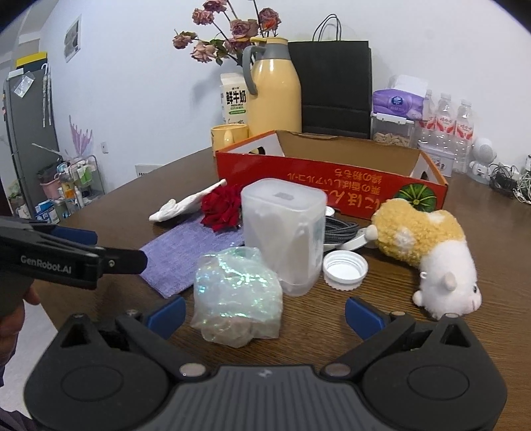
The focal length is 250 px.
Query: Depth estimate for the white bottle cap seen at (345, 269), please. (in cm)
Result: Around 20.6 centimeters.
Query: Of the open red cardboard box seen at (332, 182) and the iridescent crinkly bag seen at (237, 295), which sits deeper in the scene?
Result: The open red cardboard box.
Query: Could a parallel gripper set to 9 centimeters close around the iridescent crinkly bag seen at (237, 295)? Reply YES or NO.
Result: YES.
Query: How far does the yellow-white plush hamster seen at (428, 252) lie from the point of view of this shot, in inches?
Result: Around 7.3 inches.
